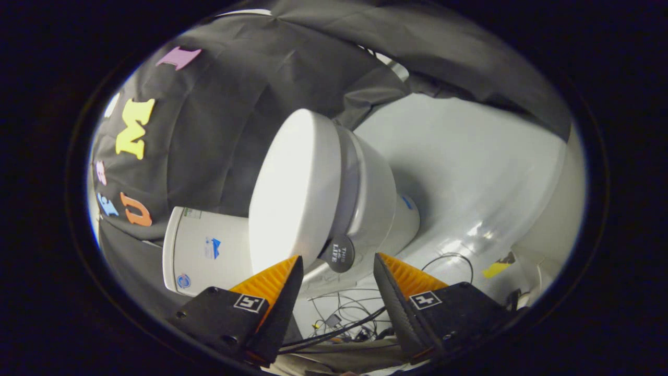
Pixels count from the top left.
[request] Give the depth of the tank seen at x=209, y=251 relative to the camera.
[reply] 359 millimetres.
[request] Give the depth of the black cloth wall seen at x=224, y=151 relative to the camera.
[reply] 772 millimetres.
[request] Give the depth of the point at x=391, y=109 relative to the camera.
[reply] 772 millimetres.
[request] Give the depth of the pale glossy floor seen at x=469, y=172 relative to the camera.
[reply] 426 millimetres.
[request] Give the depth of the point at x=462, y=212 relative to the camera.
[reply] 412 millimetres.
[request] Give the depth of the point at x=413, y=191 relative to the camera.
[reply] 568 millimetres.
